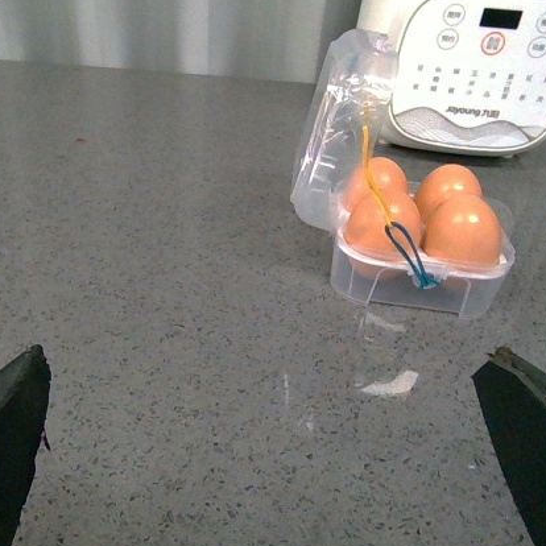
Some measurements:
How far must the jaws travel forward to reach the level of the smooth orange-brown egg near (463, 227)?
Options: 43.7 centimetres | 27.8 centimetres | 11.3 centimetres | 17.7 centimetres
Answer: 17.7 centimetres
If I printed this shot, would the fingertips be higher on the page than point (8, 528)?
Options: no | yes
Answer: yes
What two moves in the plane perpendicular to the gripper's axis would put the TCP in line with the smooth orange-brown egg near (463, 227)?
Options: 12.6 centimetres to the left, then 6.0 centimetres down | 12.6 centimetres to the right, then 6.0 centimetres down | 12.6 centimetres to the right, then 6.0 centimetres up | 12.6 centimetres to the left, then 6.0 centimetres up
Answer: 12.6 centimetres to the right, then 6.0 centimetres down
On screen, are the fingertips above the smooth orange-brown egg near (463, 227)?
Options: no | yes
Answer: no
